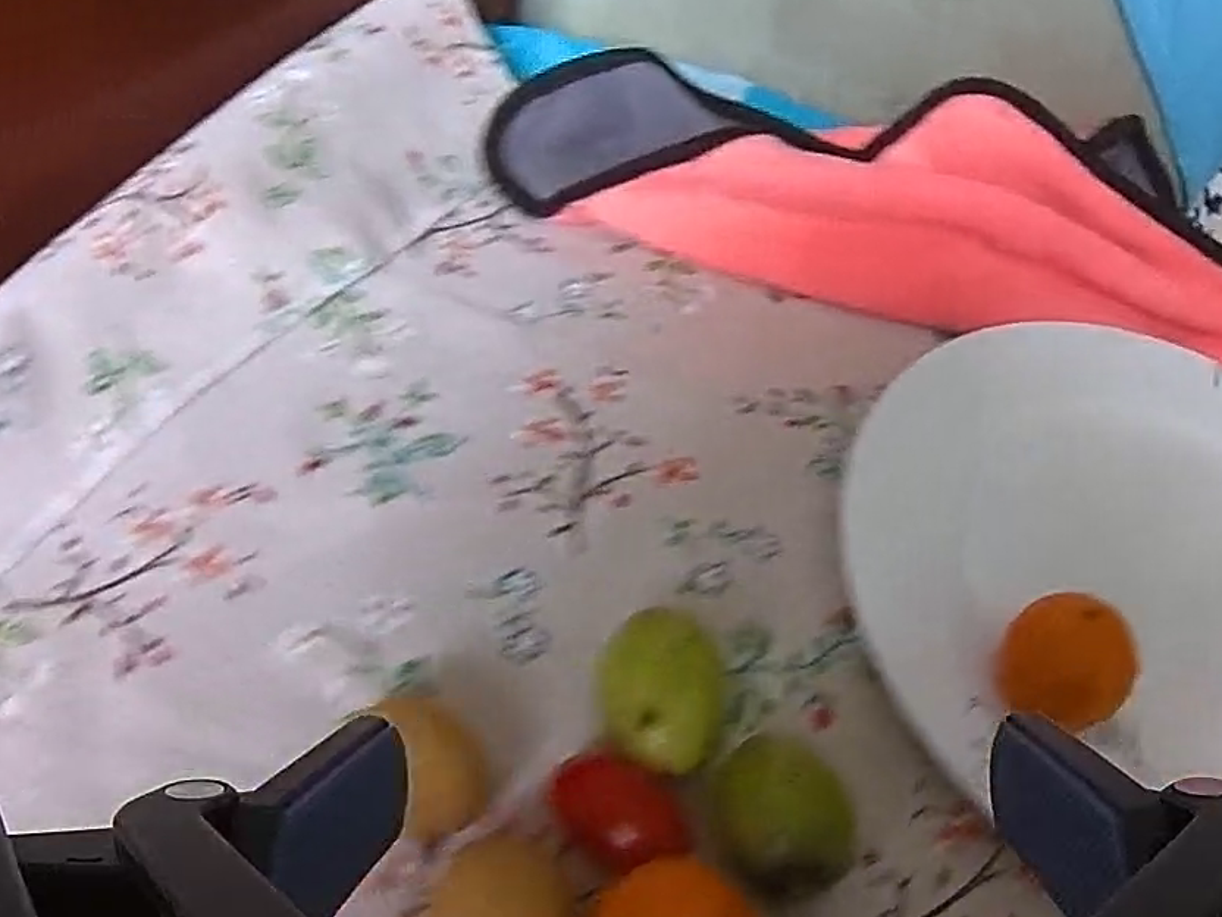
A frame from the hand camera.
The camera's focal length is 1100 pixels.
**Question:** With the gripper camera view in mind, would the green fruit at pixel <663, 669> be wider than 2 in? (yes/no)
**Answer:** no

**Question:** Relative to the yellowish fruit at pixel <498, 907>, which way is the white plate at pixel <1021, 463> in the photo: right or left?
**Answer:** right

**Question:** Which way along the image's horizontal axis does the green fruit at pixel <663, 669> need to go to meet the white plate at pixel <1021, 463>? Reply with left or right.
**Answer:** right

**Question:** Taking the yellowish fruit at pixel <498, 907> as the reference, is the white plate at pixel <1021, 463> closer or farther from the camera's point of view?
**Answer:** farther

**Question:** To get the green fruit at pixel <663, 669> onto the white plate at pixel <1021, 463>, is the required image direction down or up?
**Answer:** up

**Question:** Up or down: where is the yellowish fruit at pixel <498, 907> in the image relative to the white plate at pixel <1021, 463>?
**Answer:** down

